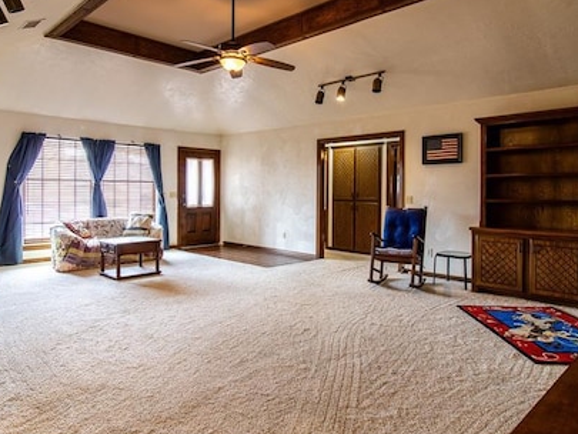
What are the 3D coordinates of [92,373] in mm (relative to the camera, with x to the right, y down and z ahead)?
(-1347, 1063, 2939)

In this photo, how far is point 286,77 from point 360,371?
186 inches

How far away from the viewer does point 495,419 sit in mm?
2455

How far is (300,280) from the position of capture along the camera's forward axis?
5960mm

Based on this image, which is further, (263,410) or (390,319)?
(390,319)

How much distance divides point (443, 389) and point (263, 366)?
47.4 inches

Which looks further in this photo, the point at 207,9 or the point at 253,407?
the point at 207,9

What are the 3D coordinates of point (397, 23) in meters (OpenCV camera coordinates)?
(1.20, -2.15, 4.76)

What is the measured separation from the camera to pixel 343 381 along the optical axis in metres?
2.89

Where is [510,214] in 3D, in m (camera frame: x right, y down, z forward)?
(2.88, -0.04, 5.73)

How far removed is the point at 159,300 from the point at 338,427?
9.81 ft

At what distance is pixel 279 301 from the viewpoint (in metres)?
4.84

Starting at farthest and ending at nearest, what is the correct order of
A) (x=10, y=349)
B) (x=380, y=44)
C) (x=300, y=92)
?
(x=300, y=92)
(x=380, y=44)
(x=10, y=349)

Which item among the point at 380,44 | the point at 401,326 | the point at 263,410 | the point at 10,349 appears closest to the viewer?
the point at 263,410

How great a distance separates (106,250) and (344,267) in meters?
3.60

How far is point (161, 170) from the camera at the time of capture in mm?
8621

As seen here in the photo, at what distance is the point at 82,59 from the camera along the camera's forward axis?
19.1 feet

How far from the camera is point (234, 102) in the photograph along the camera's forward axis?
7661mm

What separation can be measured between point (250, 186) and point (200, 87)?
2509mm

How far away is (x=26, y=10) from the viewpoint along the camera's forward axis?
374cm

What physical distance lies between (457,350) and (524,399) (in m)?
0.80

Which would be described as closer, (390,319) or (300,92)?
(390,319)

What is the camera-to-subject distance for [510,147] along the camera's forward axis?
5.31 m
